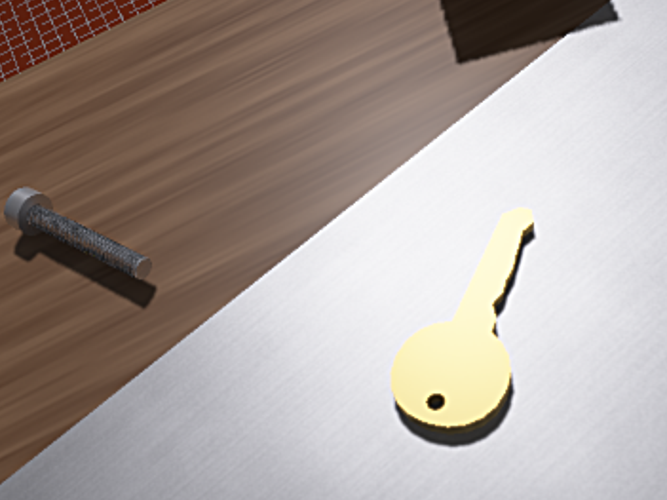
camera distance: point (x=4, y=257) less than the key at (x=464, y=346)?
No.

Tell me the distance between the camera and the bolt at (x=40, y=219). [mm] Tell me briefly.
Roughly 241 mm.

depth check: point (x=225, y=67) beyond point (x=527, y=208)?
Yes.

What depth does the camera see point (x=274, y=470) at? [mm] Tell me briefly.
Around 193 mm.

How far away from the viewer does point (x=662, y=493) sit? [mm] Tell me briefly.
Somewhere near 173 mm.

Where along the depth axis is point (x=116, y=383), counting from the camera? [mm] Tell me briefly.
Somewhere near 215 mm.

